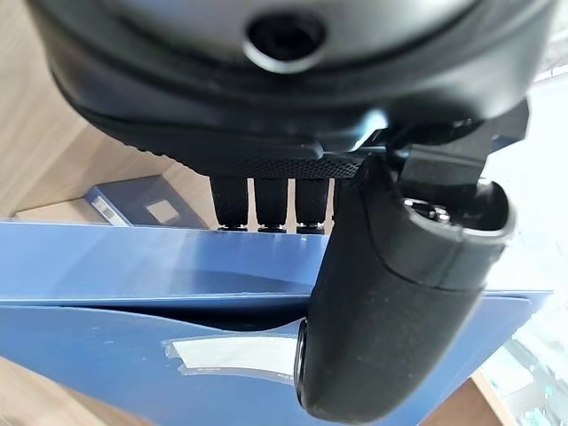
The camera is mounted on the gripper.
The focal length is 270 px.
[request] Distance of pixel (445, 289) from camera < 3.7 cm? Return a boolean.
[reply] false
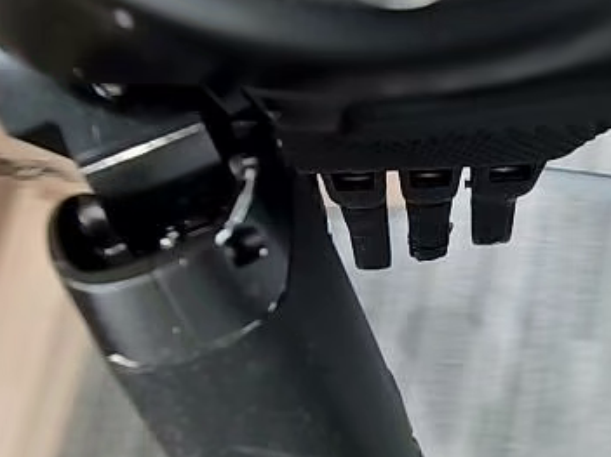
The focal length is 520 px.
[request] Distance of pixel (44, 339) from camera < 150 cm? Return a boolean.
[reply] true
